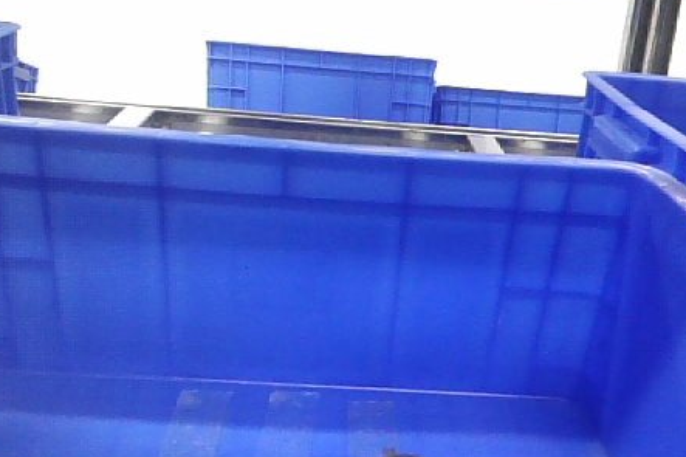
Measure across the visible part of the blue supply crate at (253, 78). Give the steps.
True size: about 42.2 cm
Edges: (210, 73), (432, 92)
Apparent size = sqrt((432 - 210)^2 + (92 - 73)^2) = 223 px
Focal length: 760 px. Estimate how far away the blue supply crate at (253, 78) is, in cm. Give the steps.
Distance = focal length * true size / apparent size = 760 * 42.2 / 223 = 143.8 cm
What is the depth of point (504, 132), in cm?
115.3
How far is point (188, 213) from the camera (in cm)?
43.4
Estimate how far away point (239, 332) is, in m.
0.47
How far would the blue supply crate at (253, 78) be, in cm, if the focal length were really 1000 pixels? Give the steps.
Distance = focal length * true size / apparent size = 1000 * 42.2 / 223 = 189.2 cm
